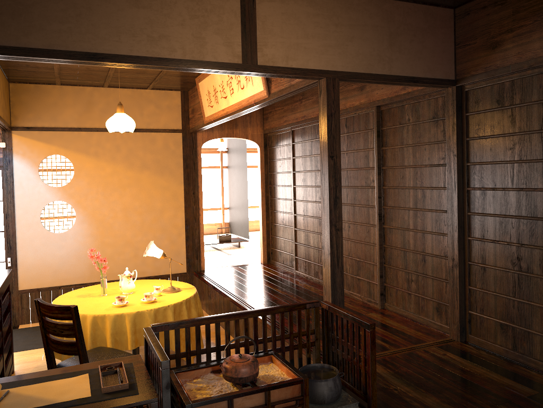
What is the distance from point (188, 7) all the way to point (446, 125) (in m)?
2.19

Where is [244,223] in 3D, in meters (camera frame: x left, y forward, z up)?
(0.61, 10.49, -0.75)

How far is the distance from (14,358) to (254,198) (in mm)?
11790

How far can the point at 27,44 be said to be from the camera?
8.13 feet

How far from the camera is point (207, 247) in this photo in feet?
30.0

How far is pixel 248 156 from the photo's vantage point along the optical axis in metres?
16.3

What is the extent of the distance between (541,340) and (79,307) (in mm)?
3593

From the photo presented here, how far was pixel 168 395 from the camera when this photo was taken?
2.19 m

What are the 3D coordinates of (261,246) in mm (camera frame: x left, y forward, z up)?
(152, 7275, -863)

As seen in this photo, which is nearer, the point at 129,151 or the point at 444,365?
the point at 444,365

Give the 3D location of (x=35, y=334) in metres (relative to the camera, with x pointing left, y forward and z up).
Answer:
(2.77, 5.52, -1.69)

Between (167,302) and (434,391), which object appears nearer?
(434,391)

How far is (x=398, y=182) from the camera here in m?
4.43

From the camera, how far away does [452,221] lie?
12.2ft

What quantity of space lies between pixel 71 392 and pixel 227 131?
5.10 metres

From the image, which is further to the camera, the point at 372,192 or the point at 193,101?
the point at 193,101

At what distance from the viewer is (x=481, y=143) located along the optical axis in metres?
3.53

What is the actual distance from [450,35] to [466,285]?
1.95 metres

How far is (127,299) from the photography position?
4309mm

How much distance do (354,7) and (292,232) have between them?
149 inches

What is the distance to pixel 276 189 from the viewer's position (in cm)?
704

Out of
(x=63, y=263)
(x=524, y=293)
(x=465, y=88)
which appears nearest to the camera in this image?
(x=524, y=293)

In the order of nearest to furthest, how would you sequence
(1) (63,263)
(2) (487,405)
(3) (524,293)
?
(2) (487,405)
(3) (524,293)
(1) (63,263)
